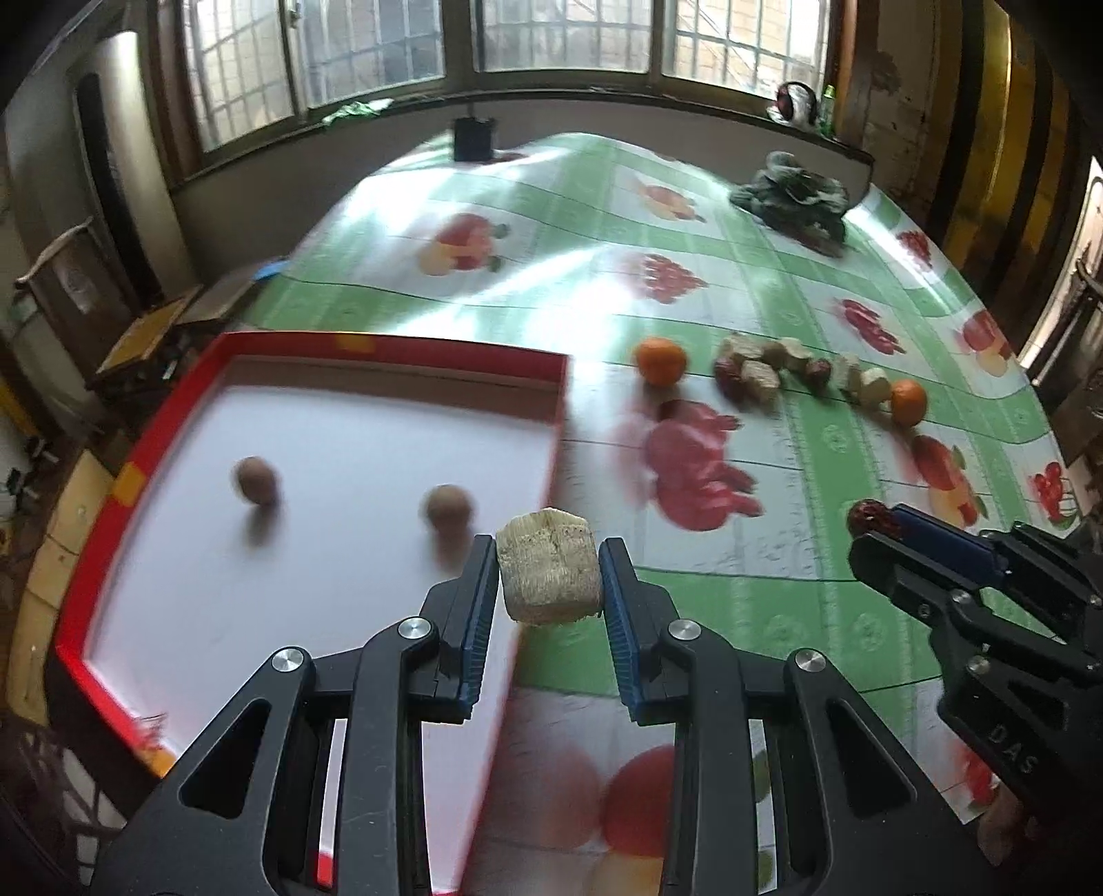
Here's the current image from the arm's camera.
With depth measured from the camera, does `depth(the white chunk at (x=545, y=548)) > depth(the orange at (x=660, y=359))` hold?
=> no
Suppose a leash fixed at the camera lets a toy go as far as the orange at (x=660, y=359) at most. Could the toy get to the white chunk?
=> yes
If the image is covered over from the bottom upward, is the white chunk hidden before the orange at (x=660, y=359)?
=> yes
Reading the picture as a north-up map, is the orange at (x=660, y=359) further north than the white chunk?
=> yes
